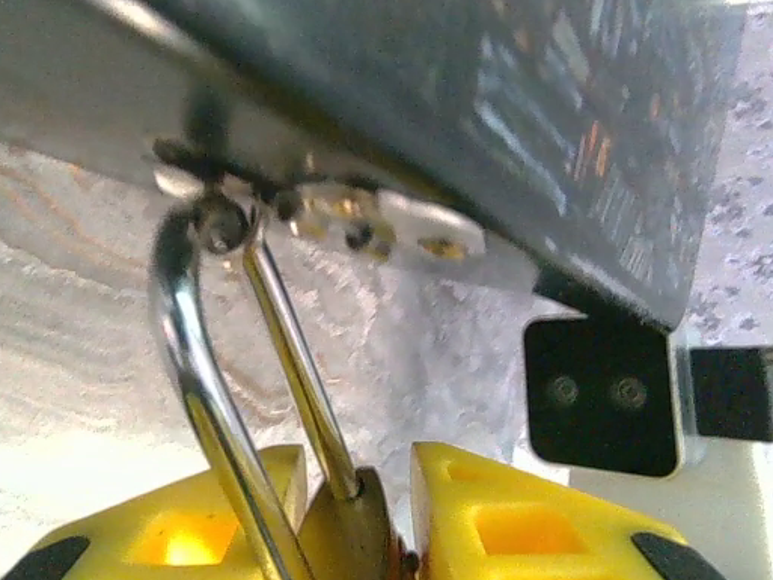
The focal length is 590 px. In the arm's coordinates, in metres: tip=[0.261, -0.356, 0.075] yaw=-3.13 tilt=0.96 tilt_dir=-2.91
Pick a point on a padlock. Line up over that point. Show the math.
Padlock: pixel (357, 552)
Spot straight below the gripper: (138, 379)
Error right in the picture ≈ -0.015 m (as if seen from straight overhead; perspective puts the point's pixel right of the landing spot)
Error up in the picture ≈ 0.002 m
Picture right, in the arm's axes = (cos(yaw), sin(yaw)) = (cos(-3.13), sin(-3.13)) = (-1.000, -0.012)
Picture up, in the arm's axes = (-sin(yaw), cos(yaw)) = (0.012, -1.000)
Move = error right × picture right + error up × picture up = -0.015 × (-1.000, -0.012) + 0.002 × (0.012, -1.000) = (0.015, -0.002) m
Goal = tip + move = (0.261, -0.356) + (0.015, -0.002) = (0.276, -0.358) m
Distance to move = √(0.015² + (-0.002)²) = 0.015 m
Lined up before the move (within 0.02 m)? 0.015 < 0.02, so yes
